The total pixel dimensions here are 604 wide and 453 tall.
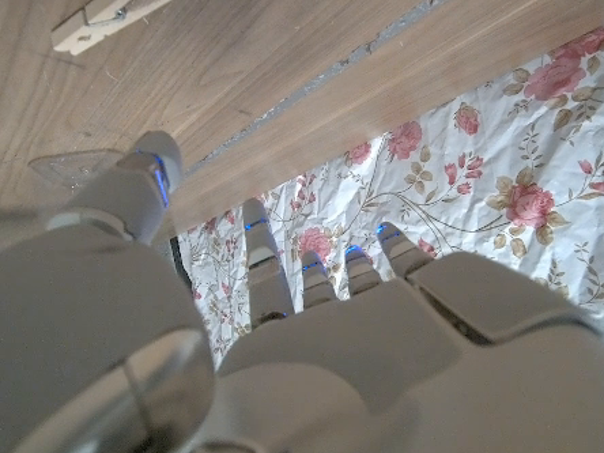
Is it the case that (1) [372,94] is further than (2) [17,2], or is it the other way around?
(1) [372,94]

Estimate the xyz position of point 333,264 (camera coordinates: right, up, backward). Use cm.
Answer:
(6.7, -7.3, -63.1)

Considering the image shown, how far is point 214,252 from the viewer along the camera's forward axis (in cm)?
85.7

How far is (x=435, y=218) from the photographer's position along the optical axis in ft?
1.590

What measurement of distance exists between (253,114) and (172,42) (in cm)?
13.4

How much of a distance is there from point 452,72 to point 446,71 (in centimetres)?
1.4

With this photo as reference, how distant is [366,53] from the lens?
283 mm

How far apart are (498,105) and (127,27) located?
465mm

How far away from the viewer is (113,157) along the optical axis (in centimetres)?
33.8

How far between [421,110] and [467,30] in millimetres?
189

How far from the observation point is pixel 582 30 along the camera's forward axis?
1.220ft

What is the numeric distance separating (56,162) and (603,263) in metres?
0.627

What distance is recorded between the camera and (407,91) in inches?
15.62

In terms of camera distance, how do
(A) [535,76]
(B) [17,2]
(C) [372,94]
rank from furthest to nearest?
(A) [535,76] > (C) [372,94] > (B) [17,2]

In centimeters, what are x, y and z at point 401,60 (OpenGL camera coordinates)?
(10.4, 15.9, -31.6)

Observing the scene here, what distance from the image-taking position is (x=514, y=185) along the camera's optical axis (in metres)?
0.418

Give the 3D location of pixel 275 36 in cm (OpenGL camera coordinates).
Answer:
(-2.0, 13.2, -23.1)

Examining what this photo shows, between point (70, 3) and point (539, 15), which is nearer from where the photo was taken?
point (70, 3)

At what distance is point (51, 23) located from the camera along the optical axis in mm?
173

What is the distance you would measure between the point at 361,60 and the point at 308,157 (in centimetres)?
26.3

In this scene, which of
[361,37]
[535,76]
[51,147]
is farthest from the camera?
[535,76]

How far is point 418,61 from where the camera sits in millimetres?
329

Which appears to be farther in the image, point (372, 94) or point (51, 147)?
point (372, 94)
